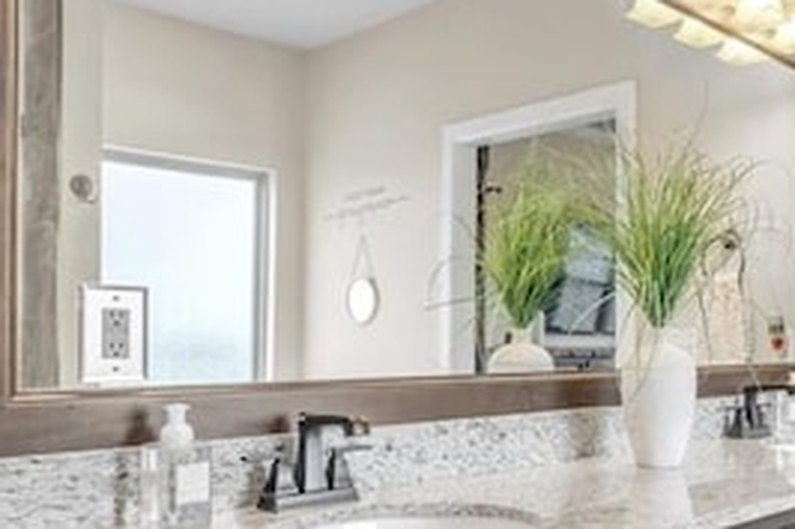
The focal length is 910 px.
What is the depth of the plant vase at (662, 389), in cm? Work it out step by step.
Opposite edges: (658, 330), (658, 469)
Actual size ≈ 29.1 cm
Size in pixels = 469 - 330 = 139 px
Distance from the camera = focal length × actual size / size in pixels = 910 × 29.1 / 139 = 190.5 cm
